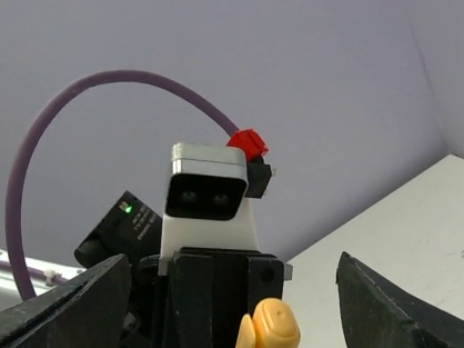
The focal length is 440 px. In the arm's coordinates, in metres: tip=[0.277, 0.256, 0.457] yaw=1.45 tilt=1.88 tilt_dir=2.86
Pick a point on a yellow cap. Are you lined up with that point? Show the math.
Yellow cap: at (269, 335)
Spot straight below the gripper: (259, 307)
Gap right in the picture ~ 0.003 m
Gap up in the picture ~ -0.013 m
Picture right, in the arm's axes = (cos(yaw), sin(yaw)) = (cos(1.45), sin(1.45)) = (0.121, 0.993)
Picture up, in the arm's axes = (-sin(yaw), cos(yaw)) = (-0.993, 0.121)
Move = gap right * picture right + gap up * picture up = 0.003 * (0.121, 0.993) + (-0.013) * (-0.993, 0.121) = (0.013, 0.001) m
Target = tip + move = (0.277, 0.256) + (0.013, 0.001) = (0.290, 0.257) m
Length of the move = sqrt(0.013**2 + 0.001**2) = 0.013 m
Lined up (within 0.02 m)? 0.013 < 0.02, so yes
